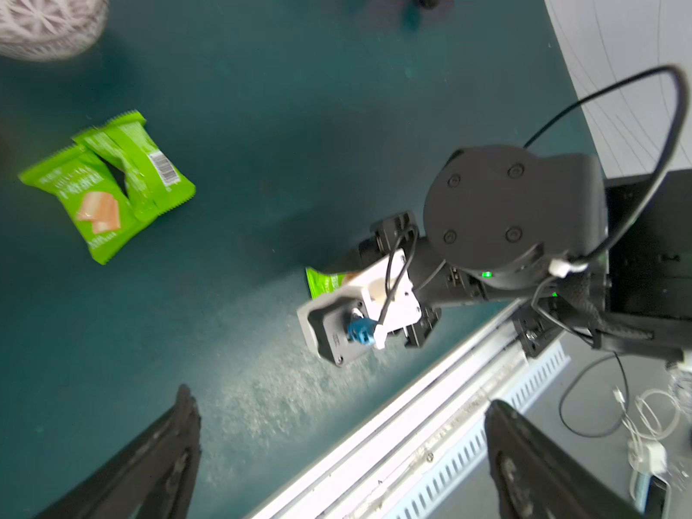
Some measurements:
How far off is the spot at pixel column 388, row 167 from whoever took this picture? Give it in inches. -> The spot at pixel column 388, row 167 sits about 14.1 inches away.
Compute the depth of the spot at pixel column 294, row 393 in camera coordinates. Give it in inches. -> Roughly 11.6 inches from the viewpoint.
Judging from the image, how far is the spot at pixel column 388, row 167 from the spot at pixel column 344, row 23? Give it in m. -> Roughly 0.174 metres in a straight line.
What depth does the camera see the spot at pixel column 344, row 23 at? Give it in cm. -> It's about 34.9 centimetres away.
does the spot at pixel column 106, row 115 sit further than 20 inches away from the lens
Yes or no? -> no
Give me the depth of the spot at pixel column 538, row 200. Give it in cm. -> Looks like 13.9 centimetres.
